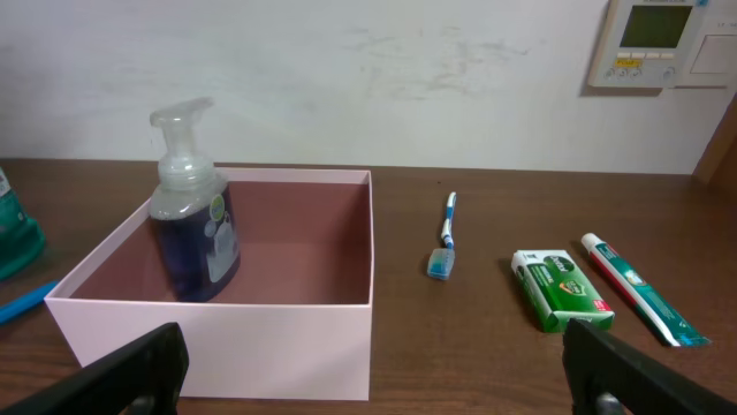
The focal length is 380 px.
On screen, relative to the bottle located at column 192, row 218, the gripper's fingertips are lower.
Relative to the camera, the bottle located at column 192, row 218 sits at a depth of 30 centimeters.
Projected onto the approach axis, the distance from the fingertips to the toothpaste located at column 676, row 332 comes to 17 centimeters.
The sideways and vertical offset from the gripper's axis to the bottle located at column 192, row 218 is 14 centimeters left and 6 centimeters down.
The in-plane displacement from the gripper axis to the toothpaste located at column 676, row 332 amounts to 26 centimeters right and 15 centimeters down.
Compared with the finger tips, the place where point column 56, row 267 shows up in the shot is higher.
